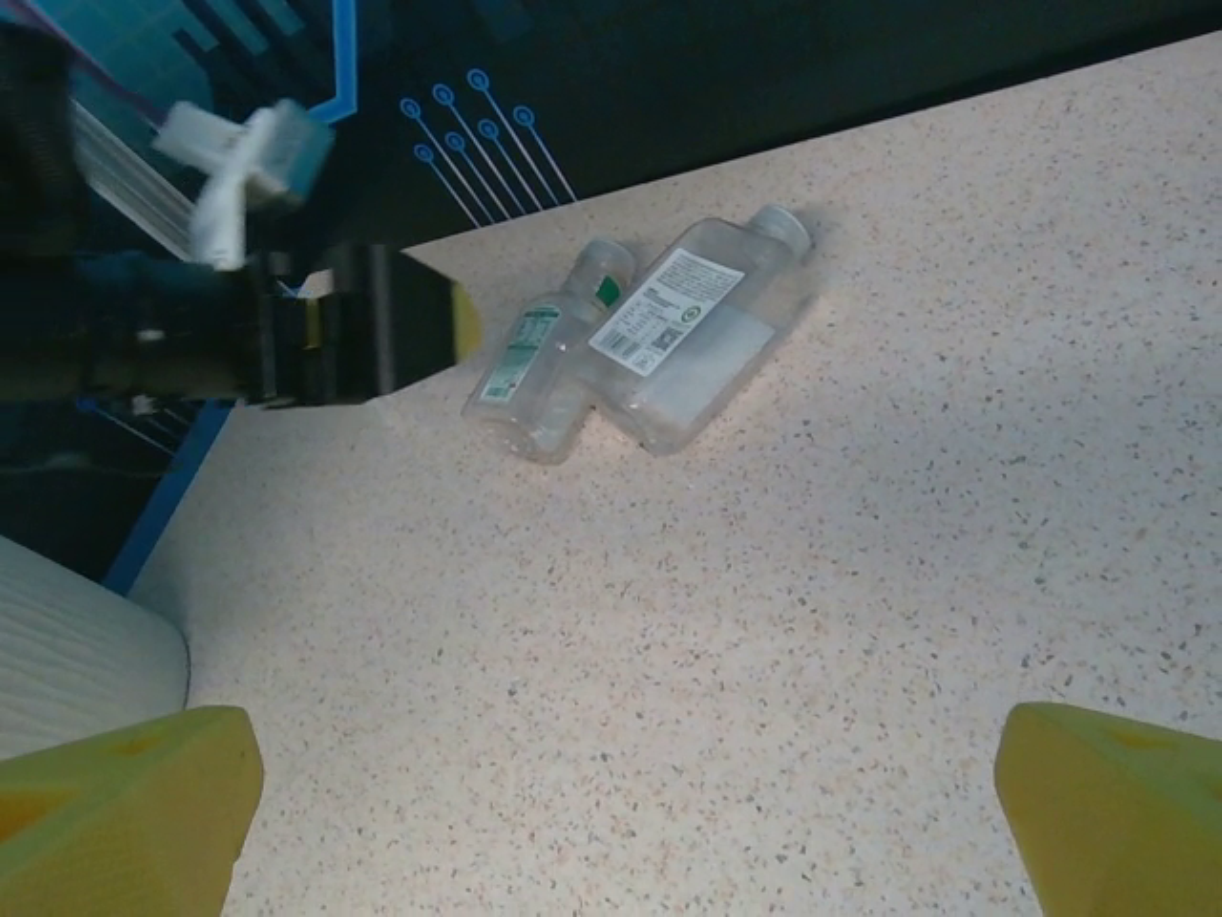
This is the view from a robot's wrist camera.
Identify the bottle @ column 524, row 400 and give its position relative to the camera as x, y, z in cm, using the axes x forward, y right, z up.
(45.7, -5.5, 4.0)
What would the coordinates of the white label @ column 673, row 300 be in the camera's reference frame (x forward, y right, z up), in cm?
(44.5, 3.5, 9.8)
